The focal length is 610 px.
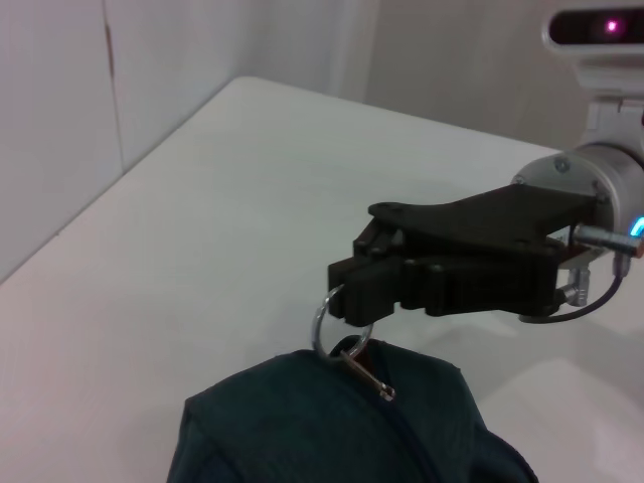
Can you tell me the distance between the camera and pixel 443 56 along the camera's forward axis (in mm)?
1273

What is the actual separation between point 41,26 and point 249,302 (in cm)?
24.5

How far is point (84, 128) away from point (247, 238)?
16.1cm

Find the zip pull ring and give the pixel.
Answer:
(324,324)

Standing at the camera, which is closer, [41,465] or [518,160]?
[41,465]

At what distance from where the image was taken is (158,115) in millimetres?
610

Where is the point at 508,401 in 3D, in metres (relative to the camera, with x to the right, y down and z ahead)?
(0.140, 0.115, 0.447)

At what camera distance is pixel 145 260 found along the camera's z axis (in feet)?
1.67

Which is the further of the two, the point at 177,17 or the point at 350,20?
the point at 350,20

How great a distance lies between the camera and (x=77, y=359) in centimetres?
42.9

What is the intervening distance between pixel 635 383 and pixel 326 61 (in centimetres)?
78.1

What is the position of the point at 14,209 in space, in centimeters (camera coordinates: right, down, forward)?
(-22.2, -2.5, 45.7)

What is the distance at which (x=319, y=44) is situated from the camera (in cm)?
101.6

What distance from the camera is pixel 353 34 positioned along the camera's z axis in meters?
1.19

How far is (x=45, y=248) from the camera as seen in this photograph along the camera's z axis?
0.50 meters

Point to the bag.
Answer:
(322,433)

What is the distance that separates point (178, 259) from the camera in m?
0.51

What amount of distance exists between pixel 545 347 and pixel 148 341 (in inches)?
12.11
